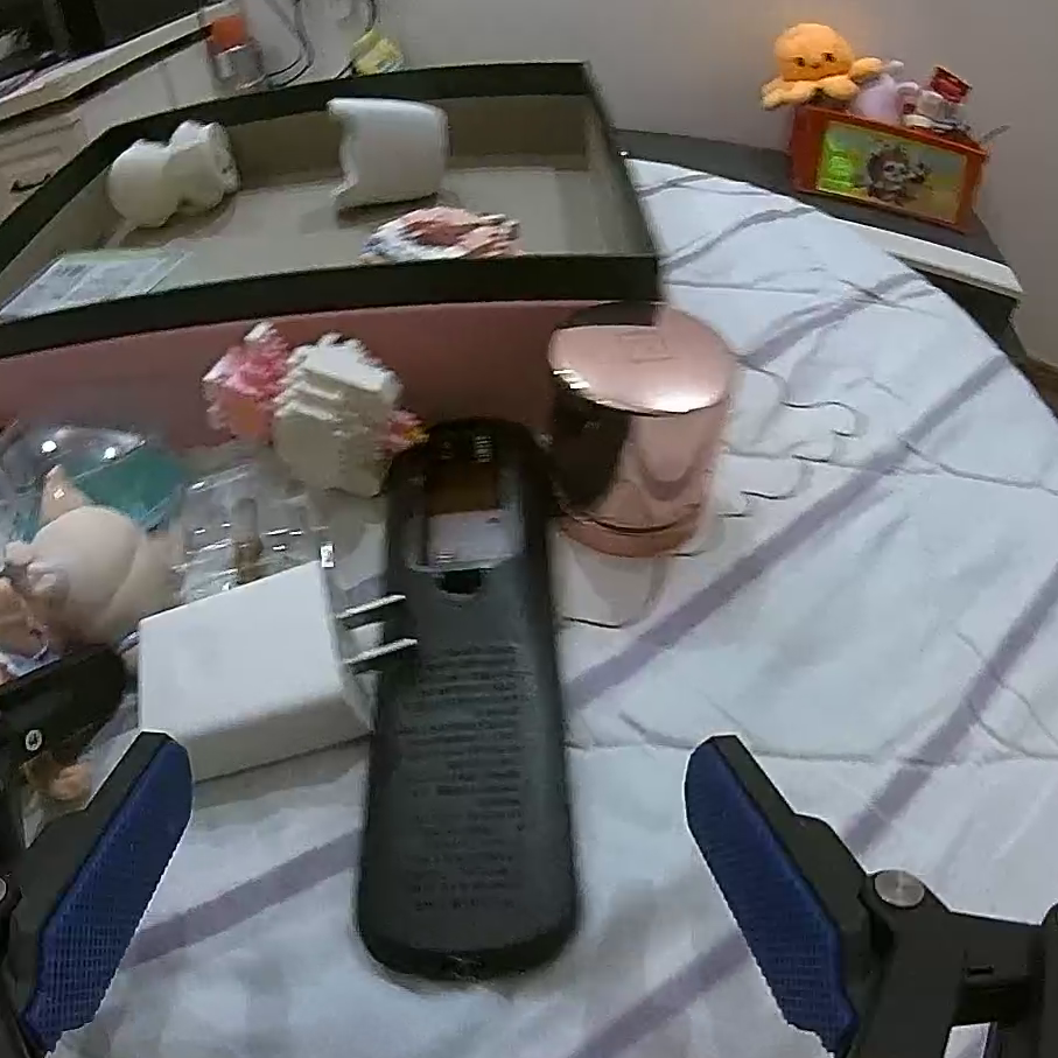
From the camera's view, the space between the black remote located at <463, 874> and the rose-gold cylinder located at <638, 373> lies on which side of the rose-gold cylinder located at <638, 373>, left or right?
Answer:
left
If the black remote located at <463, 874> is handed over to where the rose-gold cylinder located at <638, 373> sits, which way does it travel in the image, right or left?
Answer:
right
